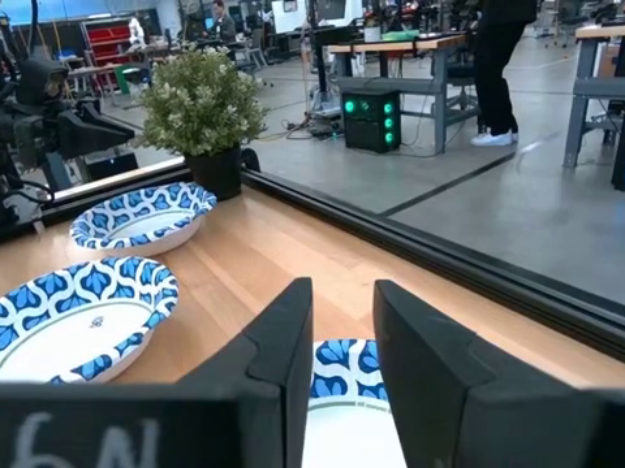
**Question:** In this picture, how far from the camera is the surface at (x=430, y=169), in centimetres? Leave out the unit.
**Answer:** 322.2

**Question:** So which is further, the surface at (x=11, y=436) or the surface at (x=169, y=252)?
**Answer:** surface at (x=169, y=252)

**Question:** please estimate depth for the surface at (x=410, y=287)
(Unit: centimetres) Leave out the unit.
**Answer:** 39.3

